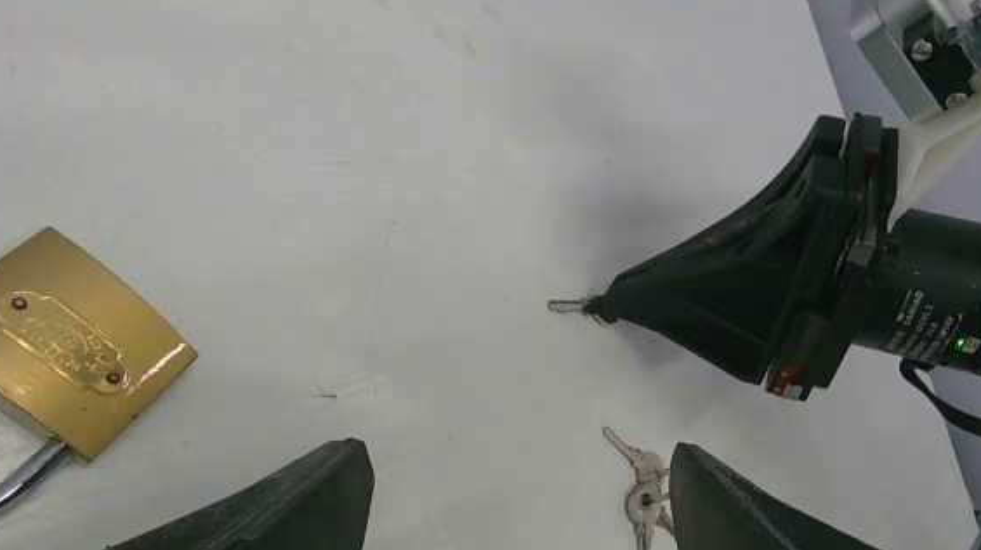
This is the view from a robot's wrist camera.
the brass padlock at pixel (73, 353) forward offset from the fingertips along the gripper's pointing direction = 2.5cm
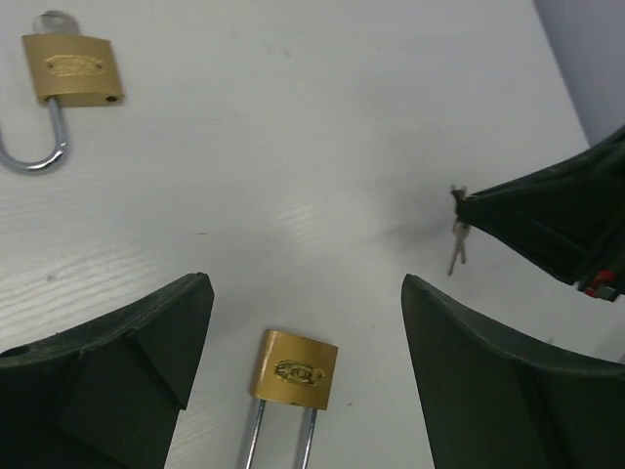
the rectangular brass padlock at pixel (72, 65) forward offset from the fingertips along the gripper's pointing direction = 14.5cm
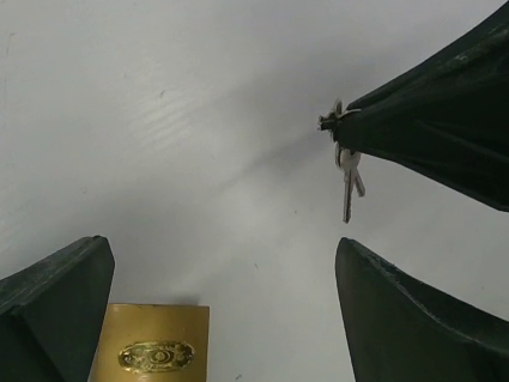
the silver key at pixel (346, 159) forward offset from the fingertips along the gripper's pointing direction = 7.1cm
